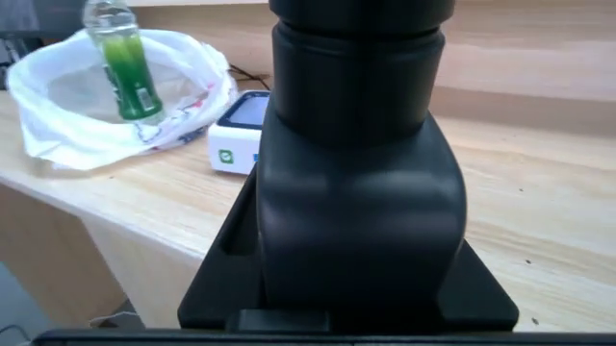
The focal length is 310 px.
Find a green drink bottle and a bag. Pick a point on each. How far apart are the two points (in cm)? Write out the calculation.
Green drink bottle: pixel (110, 22), depth ≈ 46.2 cm
Bag: pixel (78, 134), depth ≈ 47.1 cm
Gap across the image ≈ 17.3 cm
Depth gap = 47.1 - 46.2 = 0.9 cm
Total distance = sqrt(gap across the image^2 + depth gap^2) = sqrt(17.3^2 + 0.9^2) = 17.3 cm
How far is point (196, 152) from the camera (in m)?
0.447
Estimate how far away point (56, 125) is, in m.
0.479
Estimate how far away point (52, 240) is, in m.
1.091
